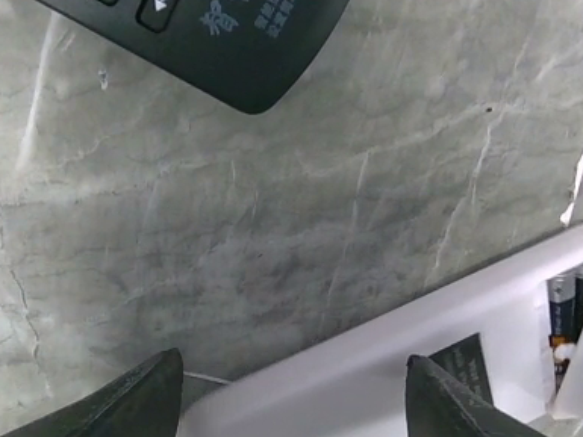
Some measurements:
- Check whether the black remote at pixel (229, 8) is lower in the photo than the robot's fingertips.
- No.
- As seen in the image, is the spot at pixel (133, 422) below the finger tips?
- Yes.
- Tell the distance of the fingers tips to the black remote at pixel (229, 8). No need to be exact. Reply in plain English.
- The separation between the fingertips and the black remote at pixel (229, 8) measures 8 cm.
